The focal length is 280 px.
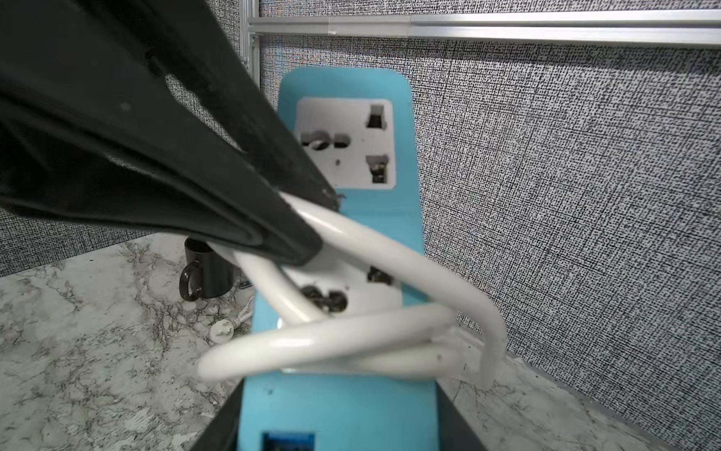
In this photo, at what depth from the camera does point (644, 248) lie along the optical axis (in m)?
0.39

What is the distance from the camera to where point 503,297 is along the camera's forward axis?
515mm

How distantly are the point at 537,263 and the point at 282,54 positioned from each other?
0.75 m

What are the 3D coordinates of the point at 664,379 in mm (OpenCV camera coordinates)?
(397, 189, 397)

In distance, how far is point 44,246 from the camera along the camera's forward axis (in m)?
0.57

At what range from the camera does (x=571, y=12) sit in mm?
376

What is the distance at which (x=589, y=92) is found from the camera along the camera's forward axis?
393 mm

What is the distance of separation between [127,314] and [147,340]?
82 mm

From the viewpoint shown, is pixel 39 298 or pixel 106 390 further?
pixel 39 298

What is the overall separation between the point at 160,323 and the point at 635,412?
2.465ft

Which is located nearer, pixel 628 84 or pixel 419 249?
pixel 419 249

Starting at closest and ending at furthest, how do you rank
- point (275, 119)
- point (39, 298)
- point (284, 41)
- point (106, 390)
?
point (275, 119)
point (106, 390)
point (39, 298)
point (284, 41)

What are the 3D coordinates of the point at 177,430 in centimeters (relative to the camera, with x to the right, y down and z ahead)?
(-23.4, 24.2, 33.0)

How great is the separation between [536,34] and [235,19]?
0.73 m

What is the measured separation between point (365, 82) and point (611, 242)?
1.511 ft

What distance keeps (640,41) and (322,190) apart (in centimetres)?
46.3

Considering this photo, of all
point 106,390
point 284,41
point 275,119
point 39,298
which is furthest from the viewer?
point 284,41

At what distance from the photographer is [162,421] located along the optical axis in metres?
0.34

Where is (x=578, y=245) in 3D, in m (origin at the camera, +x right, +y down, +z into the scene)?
(0.314, 0.027, 0.428)

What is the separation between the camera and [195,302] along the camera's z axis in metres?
0.52

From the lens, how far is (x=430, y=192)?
55.9cm

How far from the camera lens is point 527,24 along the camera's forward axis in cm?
40.4

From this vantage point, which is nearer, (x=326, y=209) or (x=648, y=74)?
(x=326, y=209)
